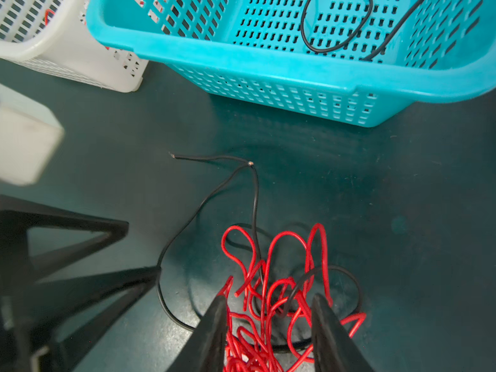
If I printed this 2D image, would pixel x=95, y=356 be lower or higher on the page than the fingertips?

lower

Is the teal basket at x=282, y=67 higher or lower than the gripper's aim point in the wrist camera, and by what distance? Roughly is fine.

up: 3 inches

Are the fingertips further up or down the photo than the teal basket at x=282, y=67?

down

